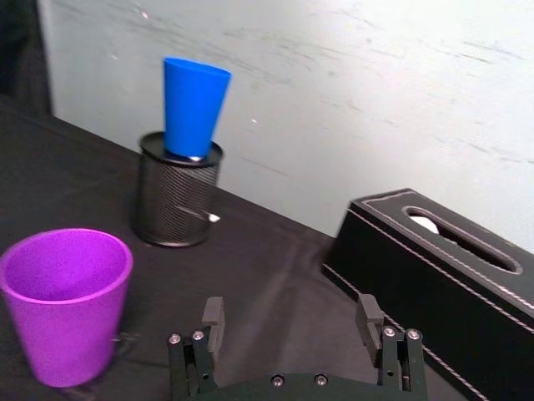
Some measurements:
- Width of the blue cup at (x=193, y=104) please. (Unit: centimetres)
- The blue cup at (x=193, y=104): about 5.0 cm.
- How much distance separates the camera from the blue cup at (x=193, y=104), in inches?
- The blue cup at (x=193, y=104) sits about 11.3 in away.
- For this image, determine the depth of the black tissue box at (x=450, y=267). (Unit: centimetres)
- Somewhere near 25.8 cm.
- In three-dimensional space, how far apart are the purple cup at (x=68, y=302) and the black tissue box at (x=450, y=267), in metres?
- roughly 0.262 m
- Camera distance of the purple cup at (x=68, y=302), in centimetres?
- It's roughly 15.5 cm from the lens.
